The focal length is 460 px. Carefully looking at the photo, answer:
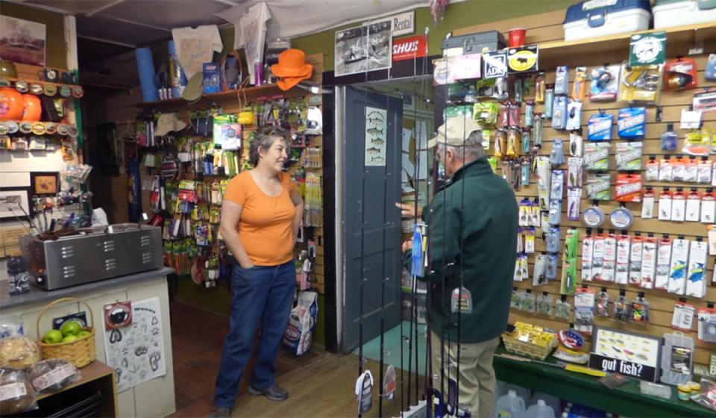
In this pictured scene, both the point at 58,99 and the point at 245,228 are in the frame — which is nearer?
the point at 245,228

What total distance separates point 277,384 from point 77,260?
1.53 metres

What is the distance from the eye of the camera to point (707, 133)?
7.45ft

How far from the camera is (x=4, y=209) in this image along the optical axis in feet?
11.5

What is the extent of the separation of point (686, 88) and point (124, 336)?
3176mm

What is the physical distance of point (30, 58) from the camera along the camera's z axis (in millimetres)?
3715

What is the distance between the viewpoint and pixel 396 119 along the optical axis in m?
4.09

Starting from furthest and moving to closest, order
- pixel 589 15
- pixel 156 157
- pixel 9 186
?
pixel 156 157 → pixel 9 186 → pixel 589 15

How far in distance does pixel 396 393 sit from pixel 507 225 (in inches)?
66.8

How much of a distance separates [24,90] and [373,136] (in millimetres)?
2718

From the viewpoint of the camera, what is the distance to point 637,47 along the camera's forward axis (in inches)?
87.5

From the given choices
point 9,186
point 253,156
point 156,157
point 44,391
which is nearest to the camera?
point 44,391

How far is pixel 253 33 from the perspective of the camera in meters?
3.78

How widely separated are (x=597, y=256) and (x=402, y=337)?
3.94 feet

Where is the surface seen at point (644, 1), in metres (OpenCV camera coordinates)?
(1.42, -1.02, 2.28)

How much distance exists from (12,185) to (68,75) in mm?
1004

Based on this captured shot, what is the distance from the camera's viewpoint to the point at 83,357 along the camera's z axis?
216cm

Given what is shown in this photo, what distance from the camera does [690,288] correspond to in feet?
7.66

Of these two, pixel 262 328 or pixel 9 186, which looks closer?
pixel 262 328

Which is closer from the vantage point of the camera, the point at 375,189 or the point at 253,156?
the point at 253,156

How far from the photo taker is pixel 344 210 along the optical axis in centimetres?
368

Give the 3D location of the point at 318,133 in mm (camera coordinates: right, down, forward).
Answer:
(-316, -594, 3660)

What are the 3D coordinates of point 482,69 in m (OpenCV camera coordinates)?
(0.70, -0.79, 2.62)
